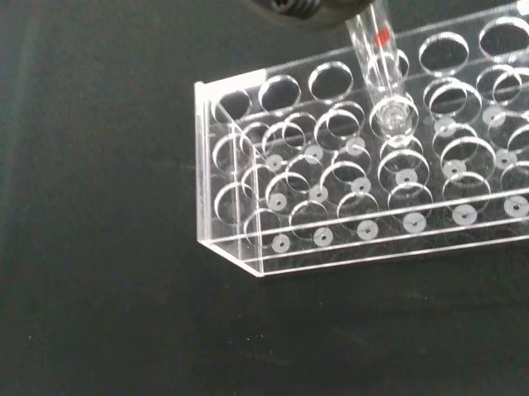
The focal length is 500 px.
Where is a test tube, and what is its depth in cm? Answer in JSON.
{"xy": [375, 65], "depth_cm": 20.2}
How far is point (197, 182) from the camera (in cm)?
22.8
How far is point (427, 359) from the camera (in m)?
0.238
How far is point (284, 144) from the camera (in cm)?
28.6
